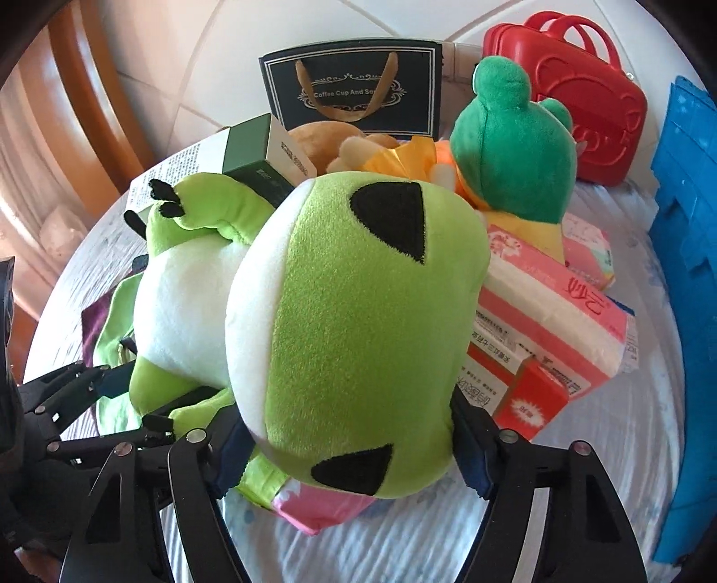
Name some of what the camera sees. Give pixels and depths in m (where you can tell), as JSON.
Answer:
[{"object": "darker green frog toy", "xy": [511, 148], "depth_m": 0.123}, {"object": "black paper bag", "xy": [354, 85], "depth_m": 0.310}, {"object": "red plastic case", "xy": [583, 112]}, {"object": "blue crate", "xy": [690, 269]}]

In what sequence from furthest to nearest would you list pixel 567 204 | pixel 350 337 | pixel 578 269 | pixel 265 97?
pixel 265 97 → pixel 578 269 → pixel 567 204 → pixel 350 337

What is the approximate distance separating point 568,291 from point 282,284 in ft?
0.481

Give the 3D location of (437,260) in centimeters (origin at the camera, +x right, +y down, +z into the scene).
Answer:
(2.3, -1.3, 7.5)

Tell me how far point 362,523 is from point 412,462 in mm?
110

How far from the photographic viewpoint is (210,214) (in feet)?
0.335

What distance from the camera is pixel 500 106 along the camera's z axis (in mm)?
113

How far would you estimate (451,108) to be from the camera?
15.58 inches

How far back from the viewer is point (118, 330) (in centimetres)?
20.3

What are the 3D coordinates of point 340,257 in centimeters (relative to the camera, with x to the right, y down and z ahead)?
(-0.3, -1.3, 7.3)

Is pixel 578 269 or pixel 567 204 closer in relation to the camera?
pixel 567 204

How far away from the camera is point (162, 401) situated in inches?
4.36

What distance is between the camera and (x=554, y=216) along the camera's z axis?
0.146m

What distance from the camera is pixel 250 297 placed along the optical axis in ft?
0.255

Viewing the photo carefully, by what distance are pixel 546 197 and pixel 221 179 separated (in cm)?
18.6

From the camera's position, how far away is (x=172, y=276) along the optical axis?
0.362 feet

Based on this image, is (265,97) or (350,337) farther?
(265,97)

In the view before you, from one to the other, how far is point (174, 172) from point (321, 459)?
16.9 centimetres
